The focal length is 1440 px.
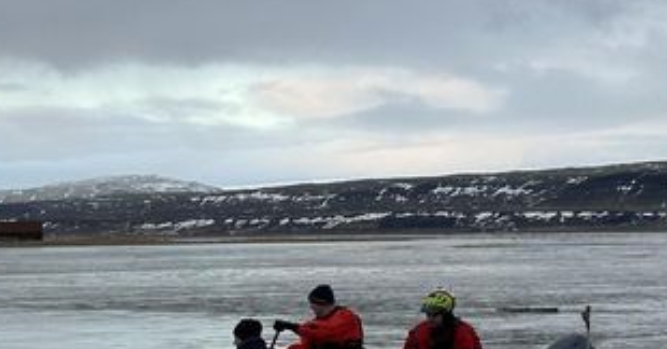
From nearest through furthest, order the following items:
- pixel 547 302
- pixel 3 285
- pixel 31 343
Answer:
pixel 31 343, pixel 547 302, pixel 3 285

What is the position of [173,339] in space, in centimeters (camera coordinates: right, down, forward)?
(-314, 323, 2796)

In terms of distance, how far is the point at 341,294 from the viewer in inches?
1719

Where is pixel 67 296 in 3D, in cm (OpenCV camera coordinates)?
(-839, 384, 4491)

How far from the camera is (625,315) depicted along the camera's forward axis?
33615 millimetres

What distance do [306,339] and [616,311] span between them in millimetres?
20567

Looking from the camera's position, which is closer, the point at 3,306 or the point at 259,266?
the point at 3,306

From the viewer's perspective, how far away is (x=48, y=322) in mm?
33325

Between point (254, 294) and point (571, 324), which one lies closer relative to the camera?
point (571, 324)

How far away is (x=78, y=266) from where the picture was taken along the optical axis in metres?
76.0

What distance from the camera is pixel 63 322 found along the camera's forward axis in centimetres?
3326

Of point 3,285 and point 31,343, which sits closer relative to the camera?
point 31,343

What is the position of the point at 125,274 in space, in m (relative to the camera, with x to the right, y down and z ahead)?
(-9.17, 4.42, 62.99)

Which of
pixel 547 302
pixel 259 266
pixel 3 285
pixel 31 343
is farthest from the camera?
pixel 259 266

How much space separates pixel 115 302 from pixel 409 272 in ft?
66.8

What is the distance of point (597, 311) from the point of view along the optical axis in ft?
116

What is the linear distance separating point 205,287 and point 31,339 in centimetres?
2037

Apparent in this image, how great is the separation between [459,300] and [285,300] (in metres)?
4.83

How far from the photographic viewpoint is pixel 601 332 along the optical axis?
28936mm

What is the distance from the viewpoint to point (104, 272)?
65.8 metres

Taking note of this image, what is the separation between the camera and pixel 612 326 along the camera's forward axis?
30558mm

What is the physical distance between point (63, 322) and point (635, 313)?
44.1 ft

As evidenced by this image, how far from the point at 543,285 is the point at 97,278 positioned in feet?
64.4
